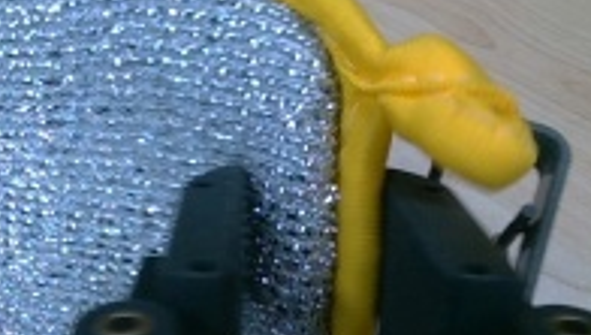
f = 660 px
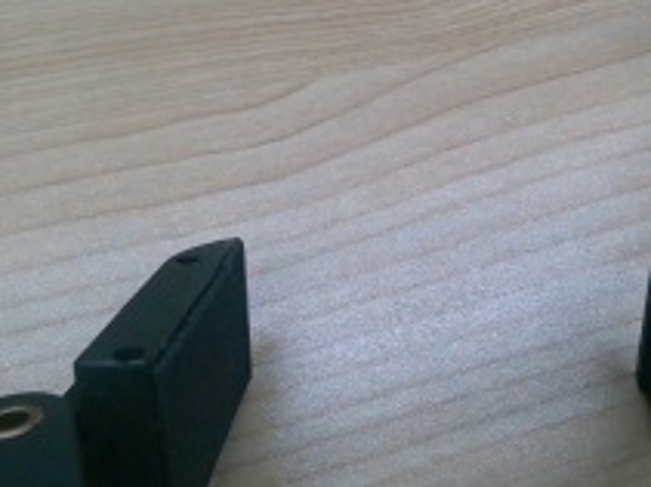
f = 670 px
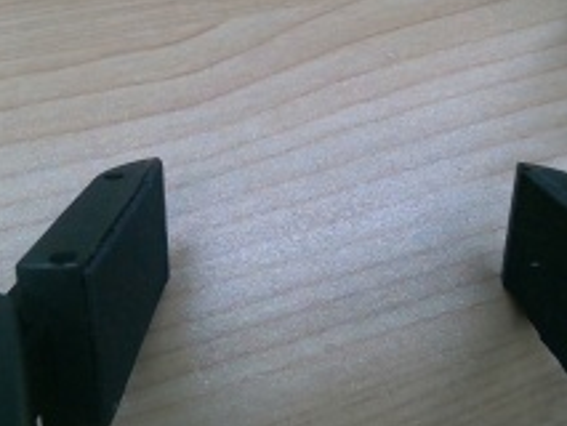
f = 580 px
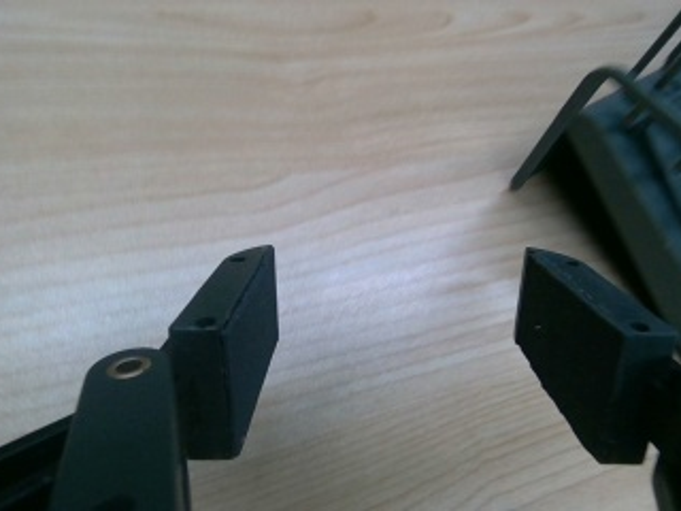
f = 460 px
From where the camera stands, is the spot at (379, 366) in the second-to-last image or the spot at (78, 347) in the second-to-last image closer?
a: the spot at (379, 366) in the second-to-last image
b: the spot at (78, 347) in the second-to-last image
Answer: b
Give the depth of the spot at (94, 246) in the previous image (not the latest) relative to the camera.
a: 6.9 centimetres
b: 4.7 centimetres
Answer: a
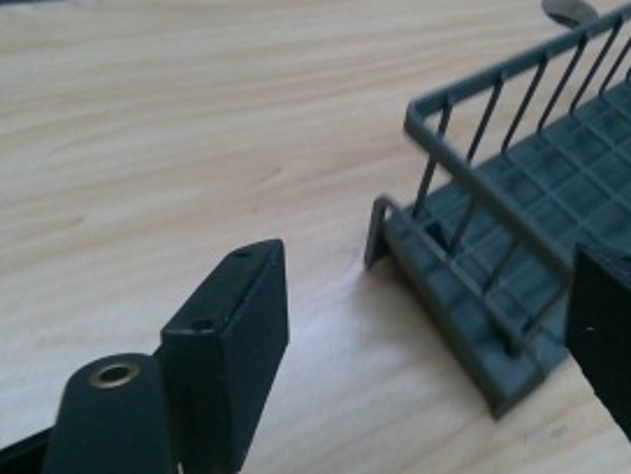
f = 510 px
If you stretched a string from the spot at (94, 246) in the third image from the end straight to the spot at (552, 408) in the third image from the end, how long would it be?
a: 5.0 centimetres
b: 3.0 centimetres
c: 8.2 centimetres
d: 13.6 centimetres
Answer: c
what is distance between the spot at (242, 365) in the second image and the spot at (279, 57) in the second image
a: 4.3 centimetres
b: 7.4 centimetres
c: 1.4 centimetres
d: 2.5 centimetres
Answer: b
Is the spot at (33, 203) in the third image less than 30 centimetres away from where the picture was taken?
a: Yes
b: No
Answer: a
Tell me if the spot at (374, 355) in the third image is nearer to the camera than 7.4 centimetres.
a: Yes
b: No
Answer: b
